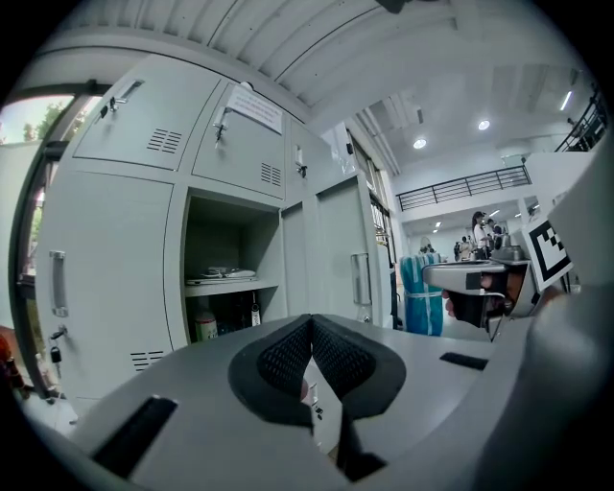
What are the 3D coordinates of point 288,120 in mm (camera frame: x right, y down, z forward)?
(-79, -505, 474)

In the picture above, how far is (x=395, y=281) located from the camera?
4.928ft

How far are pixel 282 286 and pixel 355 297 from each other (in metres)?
0.209

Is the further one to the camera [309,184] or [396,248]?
[396,248]

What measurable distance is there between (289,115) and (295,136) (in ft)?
0.386

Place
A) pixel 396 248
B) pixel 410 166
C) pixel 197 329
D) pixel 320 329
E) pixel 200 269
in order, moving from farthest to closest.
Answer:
pixel 410 166
pixel 396 248
pixel 200 269
pixel 197 329
pixel 320 329

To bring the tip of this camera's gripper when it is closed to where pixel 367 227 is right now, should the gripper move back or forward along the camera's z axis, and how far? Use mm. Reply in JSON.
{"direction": "forward", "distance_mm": 126}

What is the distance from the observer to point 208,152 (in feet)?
0.855

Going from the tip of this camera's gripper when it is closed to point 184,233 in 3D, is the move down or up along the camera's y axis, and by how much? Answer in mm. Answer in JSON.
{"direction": "up", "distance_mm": 76}

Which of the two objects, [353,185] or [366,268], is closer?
[366,268]

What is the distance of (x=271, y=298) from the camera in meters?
0.421

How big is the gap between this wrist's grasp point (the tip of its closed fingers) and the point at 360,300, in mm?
154

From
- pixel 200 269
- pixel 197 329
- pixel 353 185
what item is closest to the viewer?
pixel 353 185

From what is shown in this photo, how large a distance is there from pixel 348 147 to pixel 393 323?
2.705 meters

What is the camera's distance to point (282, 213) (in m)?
0.409

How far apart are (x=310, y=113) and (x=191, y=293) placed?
73.18 inches

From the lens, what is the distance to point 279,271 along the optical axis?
39.1 cm

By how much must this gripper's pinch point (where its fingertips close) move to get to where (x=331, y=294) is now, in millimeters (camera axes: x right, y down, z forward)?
(40, 48, 173)

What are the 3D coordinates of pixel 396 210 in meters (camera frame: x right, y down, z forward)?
(3.577, -1.406, 5.230)

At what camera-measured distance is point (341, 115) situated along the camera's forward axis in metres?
1.171

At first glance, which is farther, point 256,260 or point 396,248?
point 396,248

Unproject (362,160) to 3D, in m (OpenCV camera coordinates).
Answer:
(1.755, -2.751, 4.145)

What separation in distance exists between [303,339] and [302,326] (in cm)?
1.0

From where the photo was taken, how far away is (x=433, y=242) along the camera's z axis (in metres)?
4.838

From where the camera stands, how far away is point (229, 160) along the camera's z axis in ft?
0.982

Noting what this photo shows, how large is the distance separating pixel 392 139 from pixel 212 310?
263.13 inches

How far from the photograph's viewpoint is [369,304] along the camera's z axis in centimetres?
22.0
